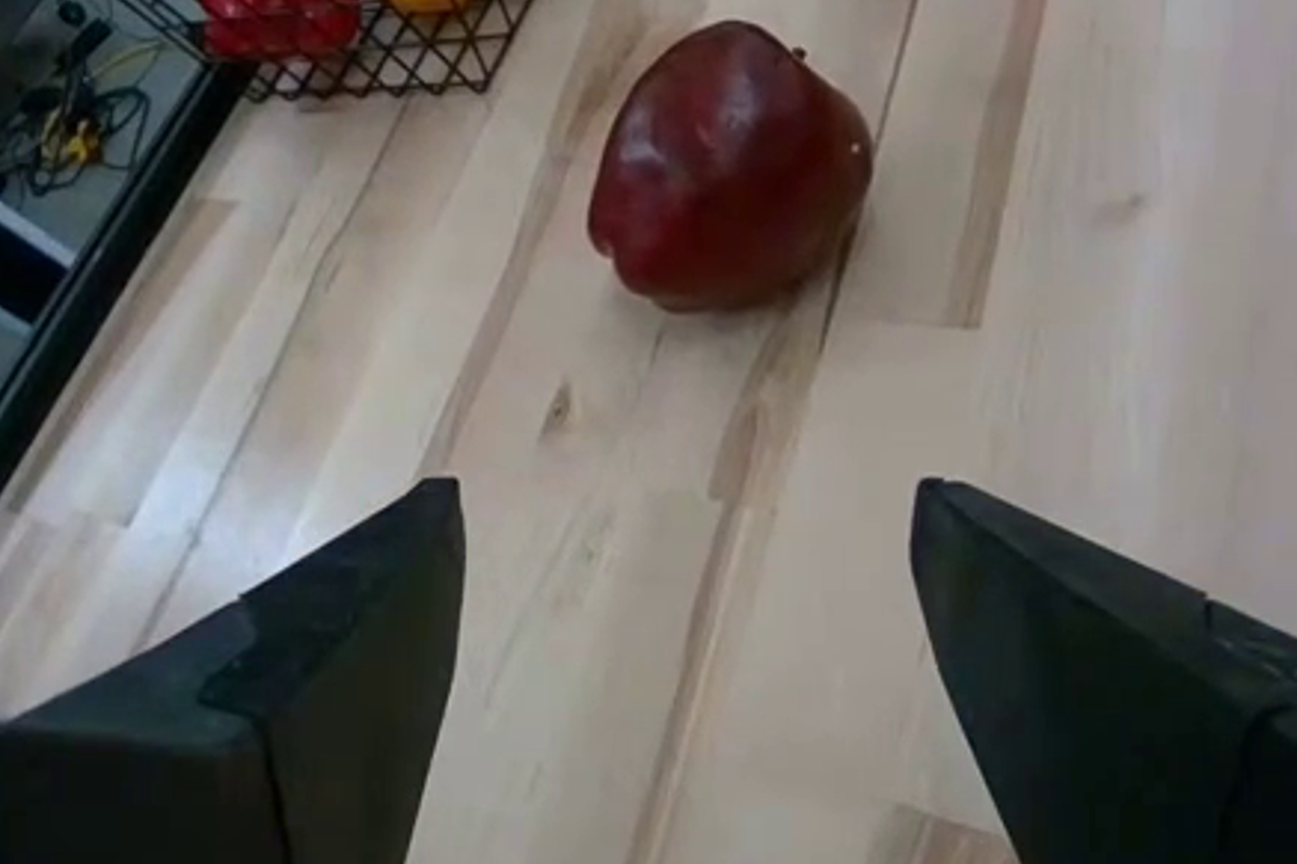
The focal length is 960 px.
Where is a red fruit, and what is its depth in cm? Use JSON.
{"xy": [737, 152], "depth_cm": 26.0}
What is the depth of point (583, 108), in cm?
39.7
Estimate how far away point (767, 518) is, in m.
0.272
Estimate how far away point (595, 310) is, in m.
0.339
